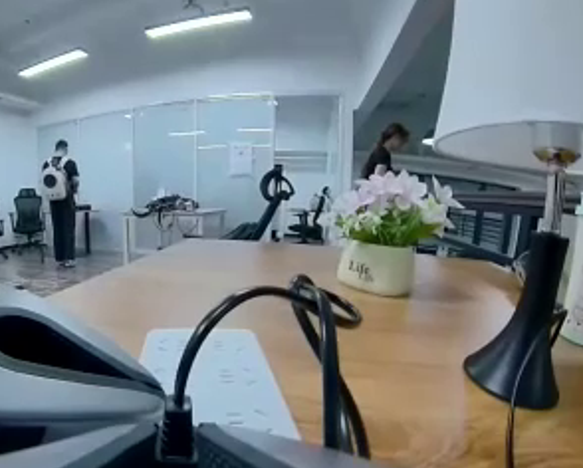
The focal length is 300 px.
[request] Depth ordering question: the black plug @ [177, 449] in front of the spot at [12, 268] relative to the camera?
[reply] Yes.
[request] Of the spot at [246, 272] and the spot at [66, 338], which has the smaller depth?
[reply] The spot at [66, 338].
[request] Can you see whether the spot at [147, 417] or the spot at [145, 322] is farther from the camera?
[reply] The spot at [145, 322].
